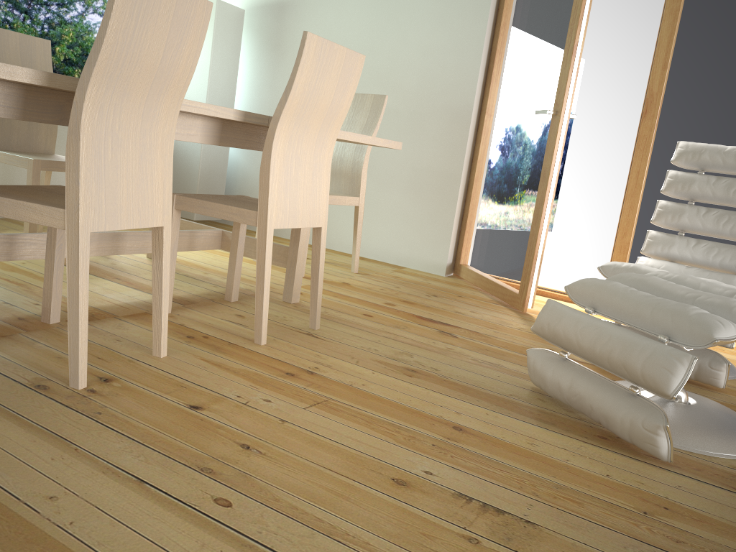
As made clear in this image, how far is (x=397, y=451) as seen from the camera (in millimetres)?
1499

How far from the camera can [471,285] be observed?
3821 millimetres

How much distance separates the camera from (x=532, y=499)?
1.37 metres

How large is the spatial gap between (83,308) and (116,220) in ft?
0.78

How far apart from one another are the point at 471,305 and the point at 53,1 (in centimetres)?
336

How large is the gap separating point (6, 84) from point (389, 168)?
2764mm

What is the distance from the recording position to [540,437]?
1.71 meters

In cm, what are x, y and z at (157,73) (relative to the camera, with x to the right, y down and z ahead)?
(-54, -47, 165)

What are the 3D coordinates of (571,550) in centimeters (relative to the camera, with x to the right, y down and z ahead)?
(38, 55, 120)

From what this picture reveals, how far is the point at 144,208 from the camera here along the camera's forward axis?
1.73m

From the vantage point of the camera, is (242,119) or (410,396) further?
(242,119)

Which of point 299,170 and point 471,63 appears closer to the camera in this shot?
point 299,170

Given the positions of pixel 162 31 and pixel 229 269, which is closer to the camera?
pixel 162 31

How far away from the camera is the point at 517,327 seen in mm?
2926

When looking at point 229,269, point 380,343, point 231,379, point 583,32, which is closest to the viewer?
point 231,379

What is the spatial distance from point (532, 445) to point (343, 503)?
620mm

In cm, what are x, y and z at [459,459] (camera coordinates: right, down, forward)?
(22, 48, 150)

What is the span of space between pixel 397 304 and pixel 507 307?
655 mm

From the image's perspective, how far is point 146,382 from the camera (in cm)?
168

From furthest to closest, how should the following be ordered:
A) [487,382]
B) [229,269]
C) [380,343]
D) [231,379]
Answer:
[229,269]
[380,343]
[487,382]
[231,379]

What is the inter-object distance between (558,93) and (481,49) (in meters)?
0.87

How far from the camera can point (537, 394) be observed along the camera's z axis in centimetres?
205

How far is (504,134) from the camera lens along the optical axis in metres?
3.63
